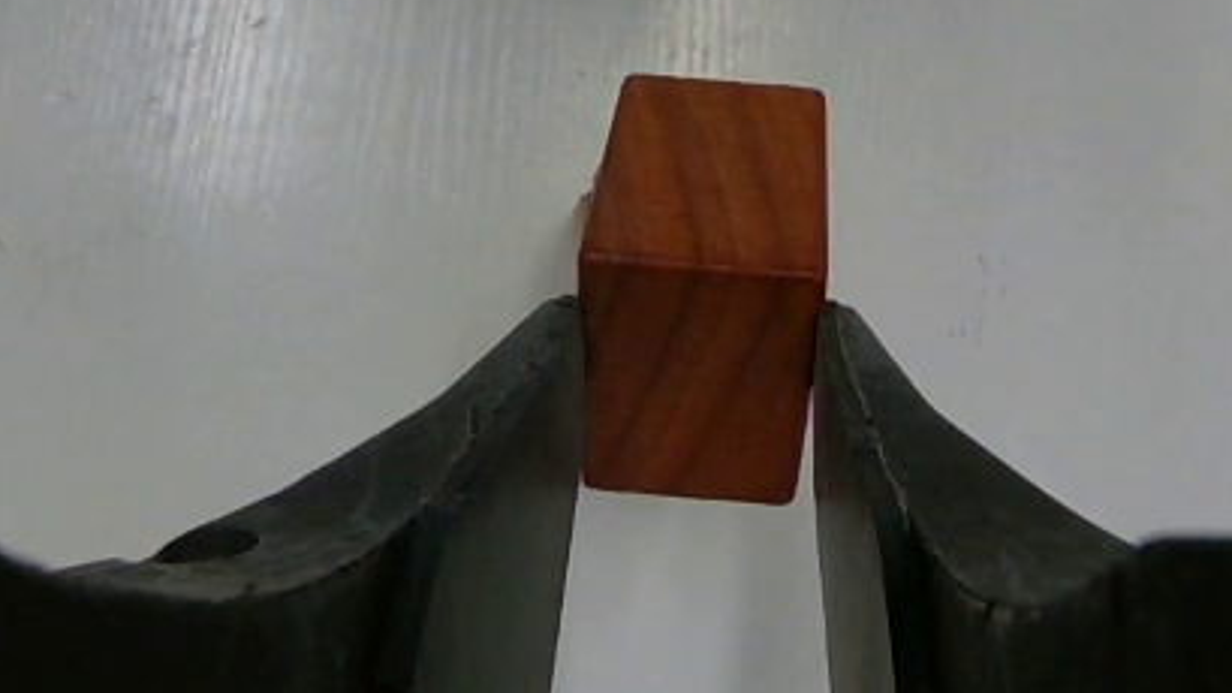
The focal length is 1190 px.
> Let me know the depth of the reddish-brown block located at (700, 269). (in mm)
138 mm.
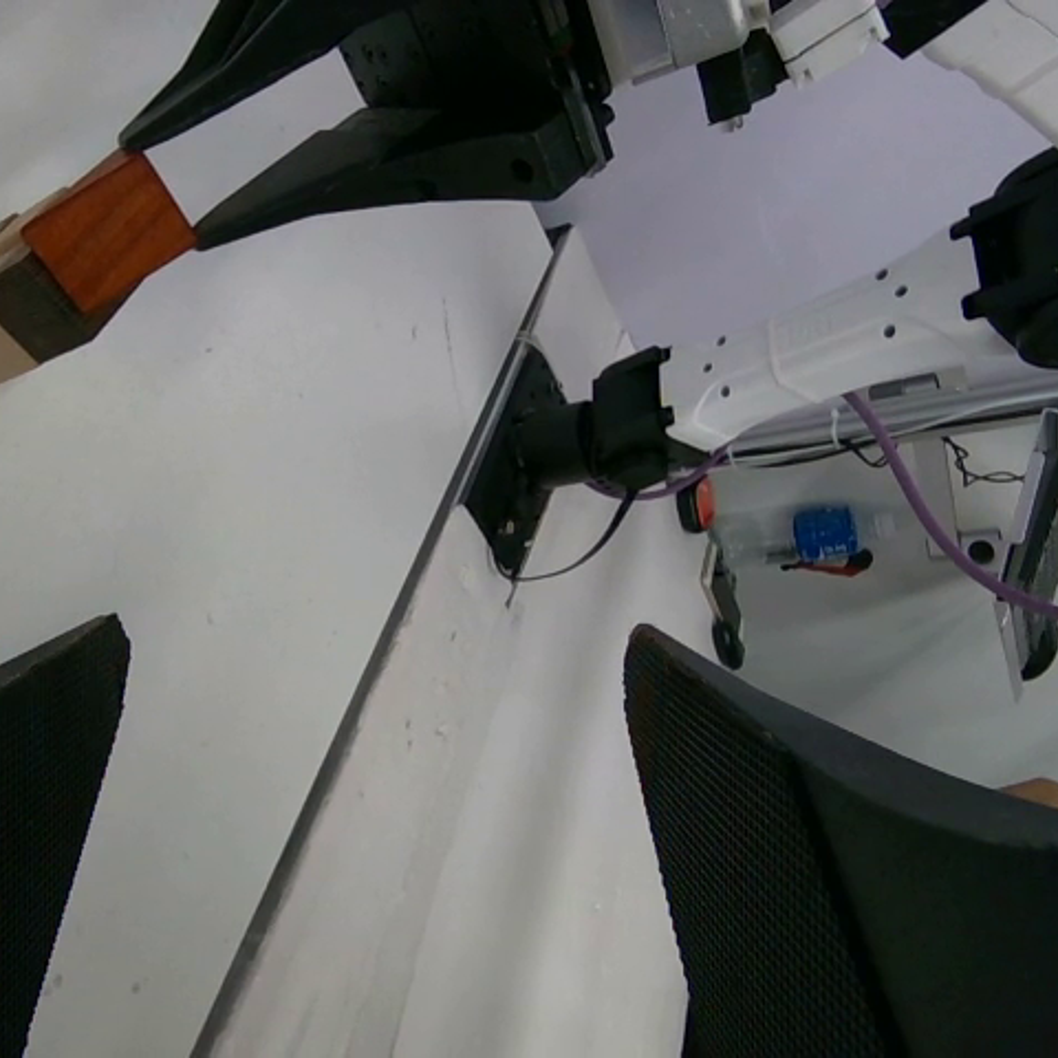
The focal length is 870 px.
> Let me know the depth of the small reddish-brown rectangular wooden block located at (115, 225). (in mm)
246 mm.
